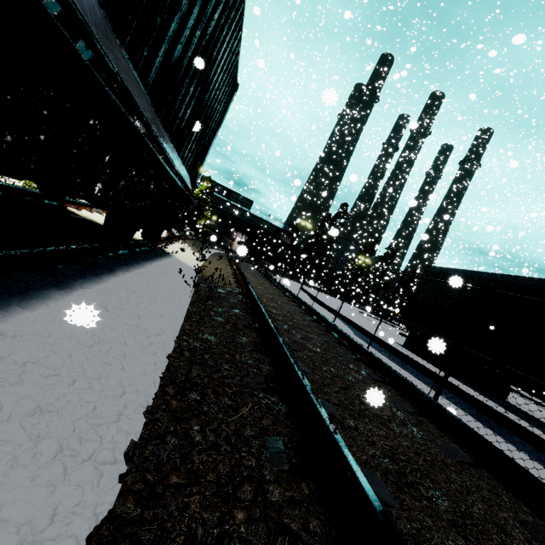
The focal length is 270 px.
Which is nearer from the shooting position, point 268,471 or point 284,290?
point 268,471

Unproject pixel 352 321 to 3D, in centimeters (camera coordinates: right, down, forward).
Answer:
(380, 231, 1287)

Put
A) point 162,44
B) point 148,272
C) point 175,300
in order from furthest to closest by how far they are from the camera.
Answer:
1. point 148,272
2. point 175,300
3. point 162,44

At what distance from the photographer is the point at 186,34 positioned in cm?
256

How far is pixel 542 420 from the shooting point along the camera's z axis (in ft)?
28.5

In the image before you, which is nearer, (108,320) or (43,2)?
(43,2)

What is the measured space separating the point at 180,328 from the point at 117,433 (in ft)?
4.92

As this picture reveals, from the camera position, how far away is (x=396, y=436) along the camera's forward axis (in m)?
2.33

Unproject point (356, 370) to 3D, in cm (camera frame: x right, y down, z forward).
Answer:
(120, 141, 390)

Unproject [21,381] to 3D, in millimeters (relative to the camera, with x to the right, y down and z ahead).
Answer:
(-1018, 441, 1106)

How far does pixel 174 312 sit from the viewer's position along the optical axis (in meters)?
2.93

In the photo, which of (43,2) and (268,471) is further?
(268,471)

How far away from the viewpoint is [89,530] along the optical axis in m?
0.82

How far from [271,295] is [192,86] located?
18.5 ft

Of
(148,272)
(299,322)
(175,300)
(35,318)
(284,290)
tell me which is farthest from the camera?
(284,290)

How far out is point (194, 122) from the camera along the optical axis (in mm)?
4137

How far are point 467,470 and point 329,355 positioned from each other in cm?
199

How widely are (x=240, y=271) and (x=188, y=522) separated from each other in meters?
7.61

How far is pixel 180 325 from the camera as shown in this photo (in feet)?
8.86

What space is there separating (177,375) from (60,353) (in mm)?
681

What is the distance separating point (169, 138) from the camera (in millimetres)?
3234

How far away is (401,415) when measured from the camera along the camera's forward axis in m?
2.90

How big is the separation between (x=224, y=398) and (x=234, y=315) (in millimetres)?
2037
